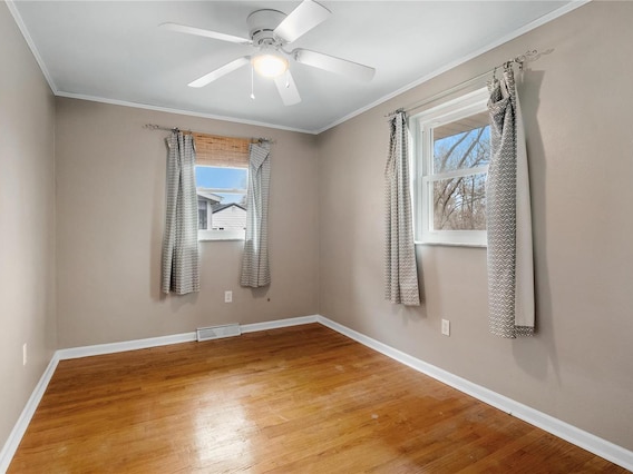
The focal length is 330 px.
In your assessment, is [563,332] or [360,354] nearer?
[563,332]

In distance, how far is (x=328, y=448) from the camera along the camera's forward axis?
1812 mm

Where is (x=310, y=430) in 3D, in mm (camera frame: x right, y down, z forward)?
(-38, 1146, 1979)

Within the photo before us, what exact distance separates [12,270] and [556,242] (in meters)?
3.09

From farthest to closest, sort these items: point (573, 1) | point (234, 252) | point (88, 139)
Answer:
1. point (234, 252)
2. point (88, 139)
3. point (573, 1)

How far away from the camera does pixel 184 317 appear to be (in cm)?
351

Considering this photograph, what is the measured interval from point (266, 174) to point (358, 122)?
1.17 m

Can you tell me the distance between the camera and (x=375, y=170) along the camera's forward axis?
130 inches

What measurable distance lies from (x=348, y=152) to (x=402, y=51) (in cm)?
141

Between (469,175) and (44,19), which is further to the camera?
(469,175)

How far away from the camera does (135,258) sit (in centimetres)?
328

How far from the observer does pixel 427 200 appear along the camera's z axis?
286cm

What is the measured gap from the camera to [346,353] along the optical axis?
126 inches

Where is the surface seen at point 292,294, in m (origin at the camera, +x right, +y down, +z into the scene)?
(-0.30, 0.71, 4.13)

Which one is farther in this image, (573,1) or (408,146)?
(408,146)

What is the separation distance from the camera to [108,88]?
2.87m

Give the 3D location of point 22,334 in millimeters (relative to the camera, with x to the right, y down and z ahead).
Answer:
(-1793, 595, 1994)

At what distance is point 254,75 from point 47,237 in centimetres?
214

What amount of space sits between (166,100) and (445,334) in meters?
3.25

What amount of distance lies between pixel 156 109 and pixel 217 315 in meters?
2.25

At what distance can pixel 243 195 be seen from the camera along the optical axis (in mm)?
3844

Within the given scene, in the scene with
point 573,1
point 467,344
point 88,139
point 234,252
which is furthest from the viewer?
point 234,252

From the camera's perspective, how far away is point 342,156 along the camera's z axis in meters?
3.78
